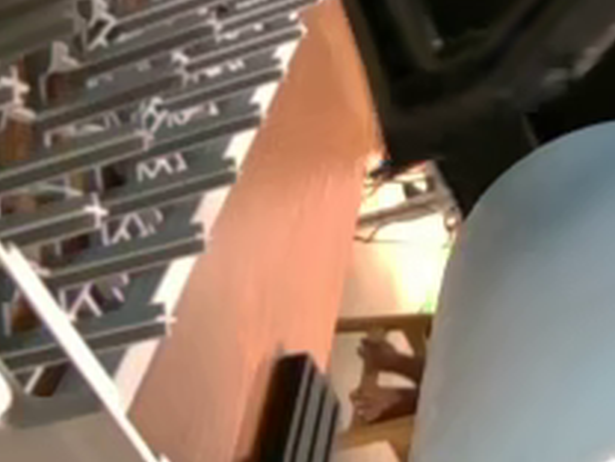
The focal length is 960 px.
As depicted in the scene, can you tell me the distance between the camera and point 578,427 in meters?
0.067

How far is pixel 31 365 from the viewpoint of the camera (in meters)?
0.326

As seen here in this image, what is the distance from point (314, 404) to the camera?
2.196 ft

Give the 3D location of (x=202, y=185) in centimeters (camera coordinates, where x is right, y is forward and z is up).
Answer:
(-5.0, 47.2, 2.2)

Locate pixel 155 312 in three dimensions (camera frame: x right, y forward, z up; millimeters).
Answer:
(-60, 395, -33)

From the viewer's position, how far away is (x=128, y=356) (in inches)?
15.50

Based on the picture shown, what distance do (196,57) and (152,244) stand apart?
0.464ft

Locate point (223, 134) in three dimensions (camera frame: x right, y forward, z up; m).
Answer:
(-0.044, 0.520, 0.051)

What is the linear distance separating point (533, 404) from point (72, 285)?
1.233 feet

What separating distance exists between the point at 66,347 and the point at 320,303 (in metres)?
0.461

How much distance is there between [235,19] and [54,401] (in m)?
0.306

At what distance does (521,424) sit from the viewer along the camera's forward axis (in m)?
0.073

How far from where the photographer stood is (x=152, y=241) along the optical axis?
0.437 metres

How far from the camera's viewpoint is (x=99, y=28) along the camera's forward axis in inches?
20.45

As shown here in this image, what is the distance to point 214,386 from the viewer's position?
1.904 ft

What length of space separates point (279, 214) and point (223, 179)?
25.4 cm

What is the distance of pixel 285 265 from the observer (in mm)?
712
